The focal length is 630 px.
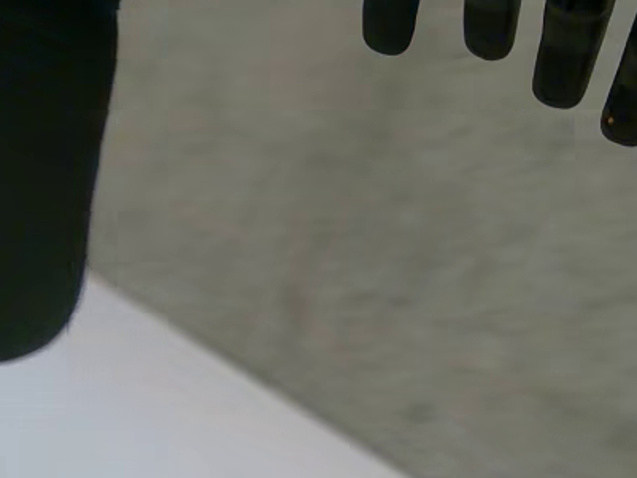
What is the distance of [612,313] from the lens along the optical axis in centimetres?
59.2

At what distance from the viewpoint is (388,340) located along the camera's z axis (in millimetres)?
679

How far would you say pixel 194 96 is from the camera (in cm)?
76.5

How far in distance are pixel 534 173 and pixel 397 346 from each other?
9.11 inches

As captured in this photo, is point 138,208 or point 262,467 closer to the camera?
point 262,467

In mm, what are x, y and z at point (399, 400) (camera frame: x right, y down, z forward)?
(89, 178, 675)

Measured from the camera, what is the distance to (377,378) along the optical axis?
26.90 inches

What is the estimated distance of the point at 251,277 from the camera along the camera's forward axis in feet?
2.427

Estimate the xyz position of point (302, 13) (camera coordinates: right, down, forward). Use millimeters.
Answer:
(-16, -248, 712)

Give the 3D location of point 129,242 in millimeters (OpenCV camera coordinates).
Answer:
(-235, 5, 803)

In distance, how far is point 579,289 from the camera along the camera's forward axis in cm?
60.3

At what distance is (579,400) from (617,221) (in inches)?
7.21

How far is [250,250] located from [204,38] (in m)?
0.253

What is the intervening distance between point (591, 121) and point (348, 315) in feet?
1.055

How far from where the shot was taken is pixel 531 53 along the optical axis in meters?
0.622

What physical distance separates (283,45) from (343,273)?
0.265 m

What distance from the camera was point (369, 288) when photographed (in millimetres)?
686

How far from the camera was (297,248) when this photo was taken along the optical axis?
717 millimetres

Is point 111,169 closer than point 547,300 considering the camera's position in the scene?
No

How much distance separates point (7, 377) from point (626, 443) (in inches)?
23.13
